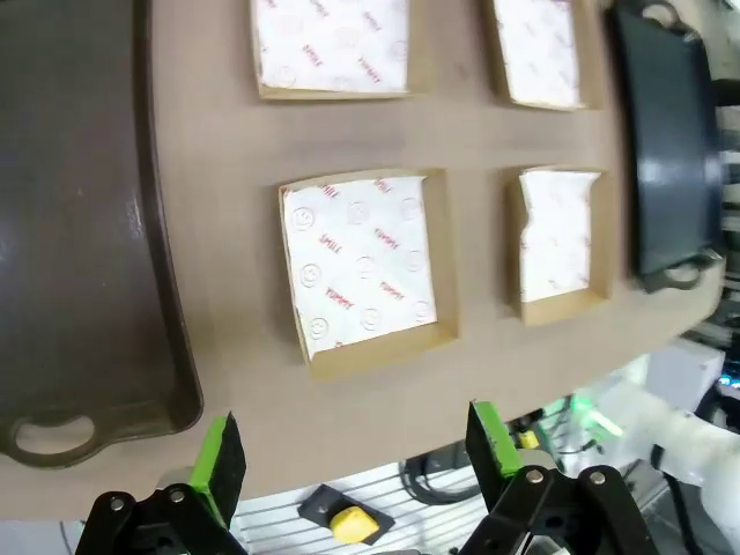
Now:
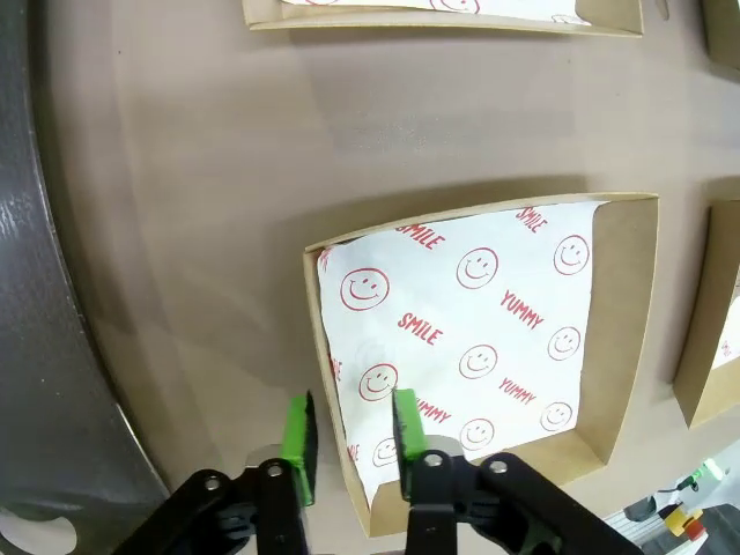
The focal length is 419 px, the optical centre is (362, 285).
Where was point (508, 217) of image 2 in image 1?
[370, 184]
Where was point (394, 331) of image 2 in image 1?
[317, 244]
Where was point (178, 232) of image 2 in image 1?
[212, 190]
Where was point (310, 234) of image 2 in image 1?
[276, 193]
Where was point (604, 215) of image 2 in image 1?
[426, 186]
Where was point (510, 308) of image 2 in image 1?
[379, 236]
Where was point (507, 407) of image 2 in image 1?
[387, 302]
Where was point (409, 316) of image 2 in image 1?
[325, 236]
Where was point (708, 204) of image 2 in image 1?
[504, 185]
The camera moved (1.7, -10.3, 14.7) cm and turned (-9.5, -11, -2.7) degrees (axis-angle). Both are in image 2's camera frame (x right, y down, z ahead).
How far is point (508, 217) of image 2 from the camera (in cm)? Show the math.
Same point in image 1: (370, 184)
Lens distortion: small
Without the rotation = (370, 184) rotated by (9.5, 11, 2.7) degrees = (462, 106)
Parallax in y = 106 - 217 = -111 px
Pixels from centre = 106 - 285 = -179 px
Depth = (focal length × move down - pixels from centre × move ahead) / parallax = (419 × (-10.3) - (-179) × 14.7) / (-111) = (-4315.7 - (-2631.3)) / (-111) = -1684.4 / (-111) = 15.2 cm
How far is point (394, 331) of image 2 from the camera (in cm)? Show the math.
Same point in image 1: (317, 244)
Lens distortion: small
Without the rotation = (317, 244) rotated by (9.5, 11, 2.7) degrees = (401, 172)
Parallax in y = 172 - 331 = -159 px
Pixels from centre = 172 - 285 = -113 px
Depth = (focal length × move down - pixels from centre × move ahead) / parallax = (419 × (-10.3) - (-113) × 14.7) / (-159) = (-4315.7 - (-1661.1)) / (-159) = -2654.6 / (-159) = 16.7 cm
